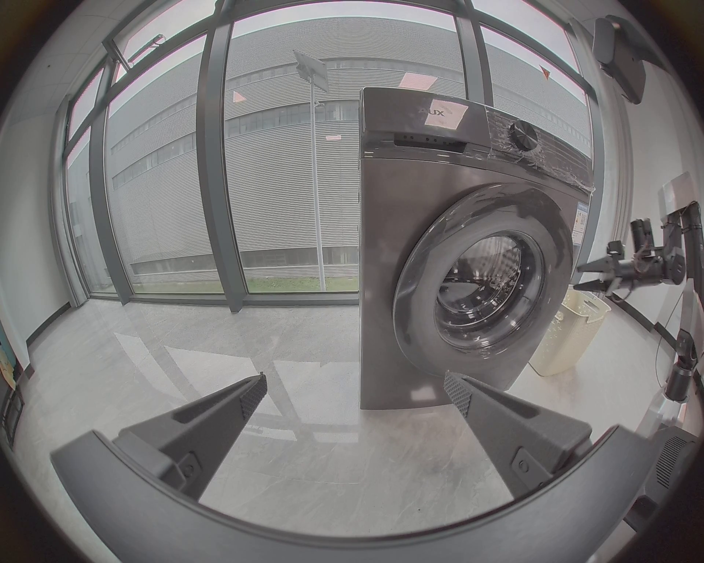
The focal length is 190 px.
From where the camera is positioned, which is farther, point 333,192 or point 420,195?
point 333,192

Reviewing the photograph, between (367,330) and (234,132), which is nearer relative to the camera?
(367,330)

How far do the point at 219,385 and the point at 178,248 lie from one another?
1064mm

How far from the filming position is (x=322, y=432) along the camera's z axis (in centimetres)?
50.8

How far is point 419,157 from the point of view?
25.9 centimetres

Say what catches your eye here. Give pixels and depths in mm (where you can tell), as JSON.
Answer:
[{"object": "machine", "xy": [469, 241], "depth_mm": 301}, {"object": "basket", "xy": [568, 341]}]

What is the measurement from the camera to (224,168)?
873 mm

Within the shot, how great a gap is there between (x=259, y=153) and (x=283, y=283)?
31.59 inches

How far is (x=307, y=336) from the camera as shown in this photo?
946 millimetres

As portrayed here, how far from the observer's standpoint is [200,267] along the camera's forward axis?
1.152 meters

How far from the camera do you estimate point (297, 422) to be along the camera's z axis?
21.19 inches

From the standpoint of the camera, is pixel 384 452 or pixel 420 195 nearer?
pixel 420 195

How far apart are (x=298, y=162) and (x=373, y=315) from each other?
924 millimetres

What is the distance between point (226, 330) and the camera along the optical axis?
0.963 meters

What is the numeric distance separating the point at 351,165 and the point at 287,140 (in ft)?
1.204

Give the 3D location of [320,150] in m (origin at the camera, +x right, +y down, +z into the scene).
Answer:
(-0.163, -0.682, 0.869)

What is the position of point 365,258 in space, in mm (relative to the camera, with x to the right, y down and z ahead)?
(24, -41, 341)

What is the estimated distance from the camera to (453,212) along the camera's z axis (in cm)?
27.0
